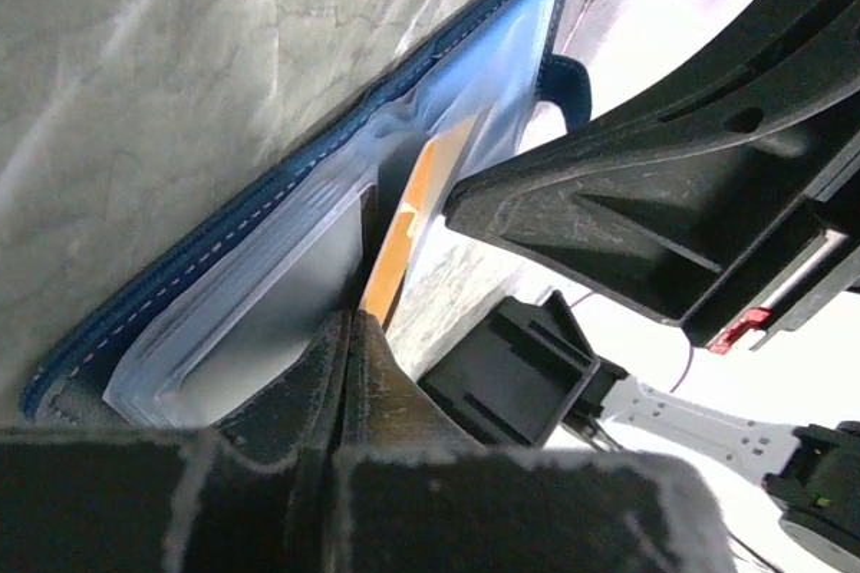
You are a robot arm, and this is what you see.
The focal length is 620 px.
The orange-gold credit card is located 4.7 cm from the end effector's fingertips.
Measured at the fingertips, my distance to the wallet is 2.6 cm.
